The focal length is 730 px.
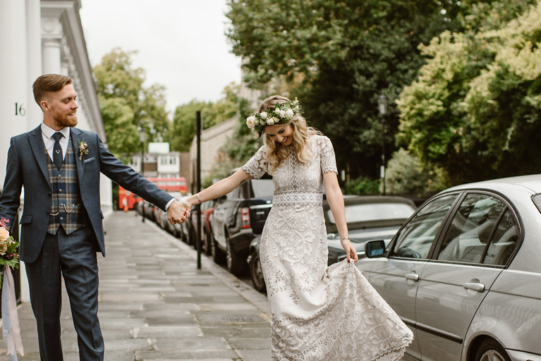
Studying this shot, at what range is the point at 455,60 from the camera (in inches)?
1017

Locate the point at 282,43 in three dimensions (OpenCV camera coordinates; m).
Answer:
(0.46, -5.24, 28.33)

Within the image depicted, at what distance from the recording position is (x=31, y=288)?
4.21 m

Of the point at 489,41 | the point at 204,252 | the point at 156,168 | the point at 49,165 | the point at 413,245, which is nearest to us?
the point at 49,165

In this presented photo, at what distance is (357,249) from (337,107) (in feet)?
85.5

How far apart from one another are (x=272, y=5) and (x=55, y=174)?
84.0 ft

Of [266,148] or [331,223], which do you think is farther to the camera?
[331,223]

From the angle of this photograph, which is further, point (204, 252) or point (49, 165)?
point (204, 252)

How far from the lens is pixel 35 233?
414 cm

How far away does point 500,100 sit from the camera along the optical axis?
798 inches

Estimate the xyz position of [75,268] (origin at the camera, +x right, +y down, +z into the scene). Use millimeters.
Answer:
(-1118, 504, 4176)

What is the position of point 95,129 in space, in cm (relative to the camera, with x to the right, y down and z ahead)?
(-942, -275, 3952)

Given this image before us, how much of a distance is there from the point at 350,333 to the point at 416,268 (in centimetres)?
100

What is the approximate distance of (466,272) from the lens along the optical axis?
4373 mm

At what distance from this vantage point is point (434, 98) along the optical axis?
26.1m

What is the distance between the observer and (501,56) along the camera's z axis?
20.0 m

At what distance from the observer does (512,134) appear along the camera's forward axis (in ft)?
65.9

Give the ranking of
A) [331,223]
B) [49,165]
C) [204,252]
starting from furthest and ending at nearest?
[204,252], [331,223], [49,165]

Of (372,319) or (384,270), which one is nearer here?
(372,319)

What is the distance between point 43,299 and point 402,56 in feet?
94.5

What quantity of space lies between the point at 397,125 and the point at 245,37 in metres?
8.23

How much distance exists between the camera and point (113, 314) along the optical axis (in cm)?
843

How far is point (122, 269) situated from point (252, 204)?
3313mm
